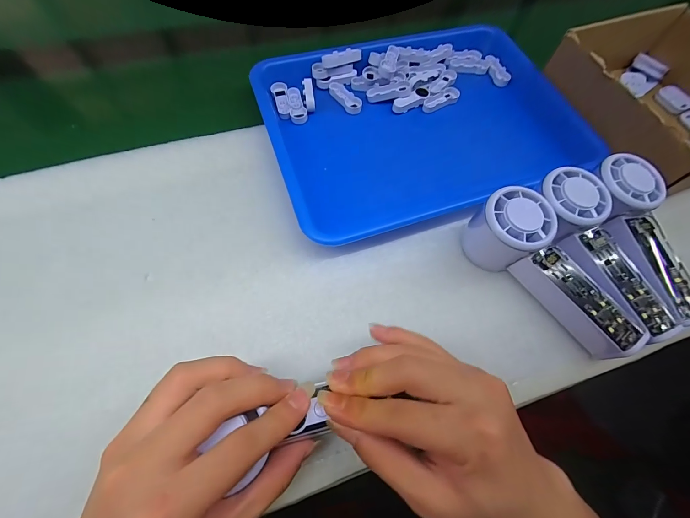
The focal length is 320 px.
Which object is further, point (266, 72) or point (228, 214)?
point (266, 72)

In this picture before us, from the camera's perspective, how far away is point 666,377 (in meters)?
0.362

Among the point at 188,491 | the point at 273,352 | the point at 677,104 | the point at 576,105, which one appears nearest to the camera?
the point at 188,491

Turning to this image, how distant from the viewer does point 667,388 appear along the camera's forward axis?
359 millimetres

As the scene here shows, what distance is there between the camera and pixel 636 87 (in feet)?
1.365

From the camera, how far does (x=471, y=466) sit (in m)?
0.156

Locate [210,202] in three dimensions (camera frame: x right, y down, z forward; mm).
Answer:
(-134, -56, 314)

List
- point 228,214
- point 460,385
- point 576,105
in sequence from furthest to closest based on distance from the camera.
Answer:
1. point 576,105
2. point 228,214
3. point 460,385

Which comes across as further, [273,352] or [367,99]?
[367,99]

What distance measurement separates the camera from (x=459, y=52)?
0.420 meters

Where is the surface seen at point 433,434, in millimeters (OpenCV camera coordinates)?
(46, 92, 165)

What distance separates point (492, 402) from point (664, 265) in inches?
8.85

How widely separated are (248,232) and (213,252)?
0.036m

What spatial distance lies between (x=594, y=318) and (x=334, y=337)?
0.663 ft

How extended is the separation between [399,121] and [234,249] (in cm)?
23.9

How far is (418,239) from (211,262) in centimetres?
19.5

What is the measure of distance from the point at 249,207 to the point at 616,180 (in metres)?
0.335

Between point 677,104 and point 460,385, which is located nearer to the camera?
point 460,385

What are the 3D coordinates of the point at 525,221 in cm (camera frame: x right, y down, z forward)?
(14.4, -3.0, 25.4)

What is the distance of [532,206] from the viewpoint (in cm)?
25.9

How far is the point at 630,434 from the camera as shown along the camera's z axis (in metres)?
0.405

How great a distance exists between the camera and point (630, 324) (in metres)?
0.241

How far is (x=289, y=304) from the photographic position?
0.270 meters
